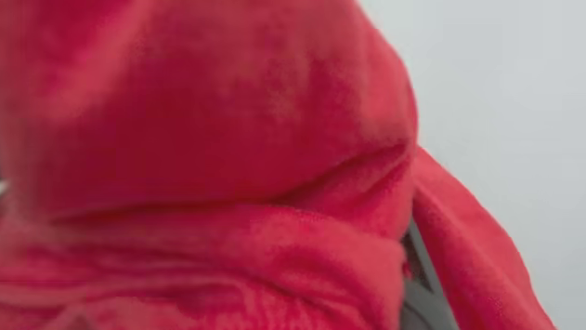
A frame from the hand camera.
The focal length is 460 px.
What's the depth of the surface at 478,167 in this frame? Report lengths in centimetres. 56.0 centimetres.
What's the depth of the surface at 527,76 in this frame? Report lengths in centimetres. 48.0 centimetres.
What's the depth of the surface at 552,231 in this frame? Report lengths in centimetres. 51.5 centimetres.
What's the depth of the surface at 486,174 in this frame? Report lengths in centimetres. 55.6 centimetres.
